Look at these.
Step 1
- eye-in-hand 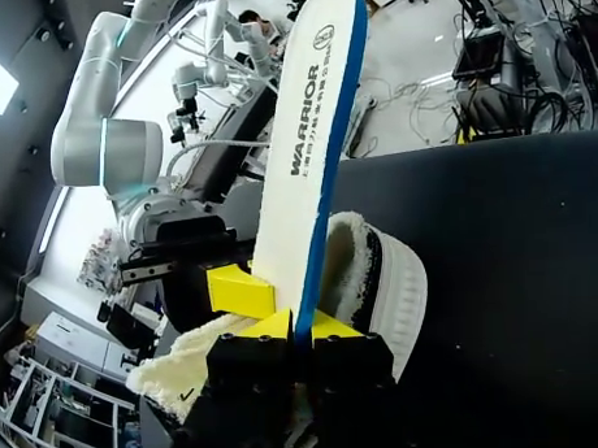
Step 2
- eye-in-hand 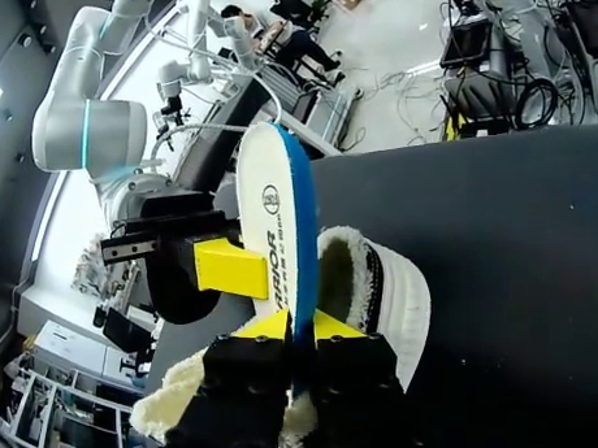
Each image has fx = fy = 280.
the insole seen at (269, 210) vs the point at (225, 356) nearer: the point at (225, 356)
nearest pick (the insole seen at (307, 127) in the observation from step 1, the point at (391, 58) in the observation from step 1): the insole seen at (307, 127) in the observation from step 1
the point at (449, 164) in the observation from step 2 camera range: 156 mm
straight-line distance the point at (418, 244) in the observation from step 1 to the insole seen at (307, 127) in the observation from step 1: 105 mm
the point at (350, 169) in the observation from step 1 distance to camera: 264 mm
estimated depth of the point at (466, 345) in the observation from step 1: 106 mm
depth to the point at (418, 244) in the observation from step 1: 161 mm
